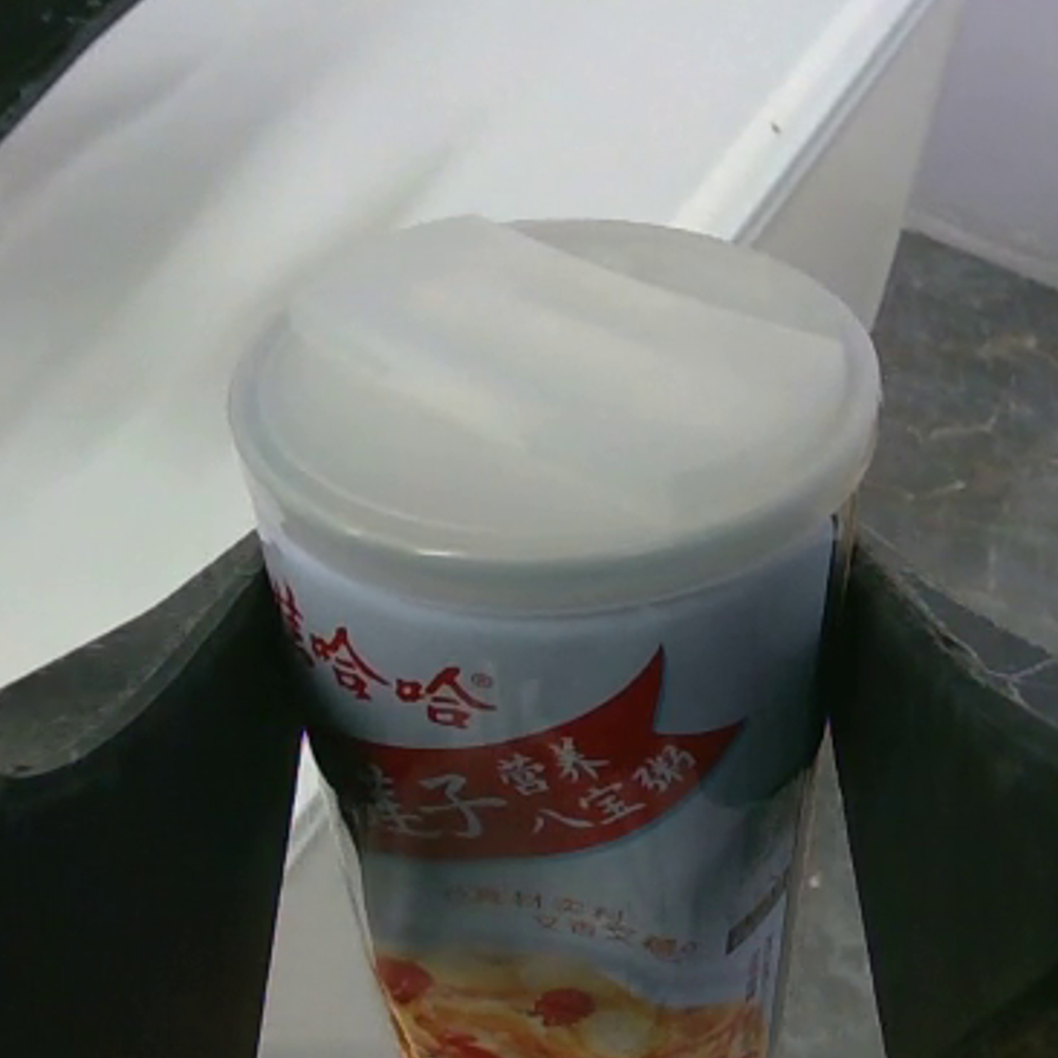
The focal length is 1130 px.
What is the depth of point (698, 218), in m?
0.314
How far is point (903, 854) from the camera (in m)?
0.107
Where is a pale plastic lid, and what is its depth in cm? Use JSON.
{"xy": [521, 417], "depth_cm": 10.5}
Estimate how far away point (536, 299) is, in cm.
12.0
